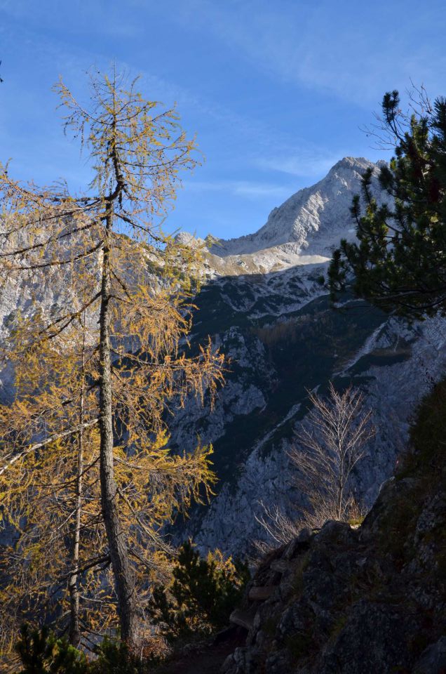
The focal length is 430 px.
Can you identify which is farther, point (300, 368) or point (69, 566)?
point (300, 368)

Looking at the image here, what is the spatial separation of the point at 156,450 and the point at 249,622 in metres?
3.23

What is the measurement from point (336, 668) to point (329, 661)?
73 millimetres

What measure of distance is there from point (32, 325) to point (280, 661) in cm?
521

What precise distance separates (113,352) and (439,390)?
4.98 meters

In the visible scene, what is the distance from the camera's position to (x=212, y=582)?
7.12 meters

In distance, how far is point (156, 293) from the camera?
7.10 metres

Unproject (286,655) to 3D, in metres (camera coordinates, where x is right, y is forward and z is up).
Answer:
(0.63, 4.29, -3.17)

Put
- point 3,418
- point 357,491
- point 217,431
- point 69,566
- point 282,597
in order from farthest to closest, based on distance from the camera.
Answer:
point 217,431, point 357,491, point 69,566, point 3,418, point 282,597

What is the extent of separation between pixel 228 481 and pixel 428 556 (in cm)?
4380

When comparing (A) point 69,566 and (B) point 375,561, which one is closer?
(B) point 375,561

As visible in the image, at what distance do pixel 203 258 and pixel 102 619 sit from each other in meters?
10.9

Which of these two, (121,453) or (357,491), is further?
(357,491)

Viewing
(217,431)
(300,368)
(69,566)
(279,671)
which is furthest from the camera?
(300,368)

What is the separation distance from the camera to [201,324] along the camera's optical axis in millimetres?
79875

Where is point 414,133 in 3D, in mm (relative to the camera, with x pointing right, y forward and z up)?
(3813, 8555, 4050)

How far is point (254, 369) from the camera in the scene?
6600 centimetres

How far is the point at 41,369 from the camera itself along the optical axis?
6.64m

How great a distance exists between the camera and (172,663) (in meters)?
6.02

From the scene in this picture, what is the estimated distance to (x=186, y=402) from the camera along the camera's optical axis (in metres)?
61.9

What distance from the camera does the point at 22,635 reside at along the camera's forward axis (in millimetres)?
4168

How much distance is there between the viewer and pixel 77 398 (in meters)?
6.27

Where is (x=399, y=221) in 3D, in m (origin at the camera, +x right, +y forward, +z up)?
(3.70, 9.02, 2.42)
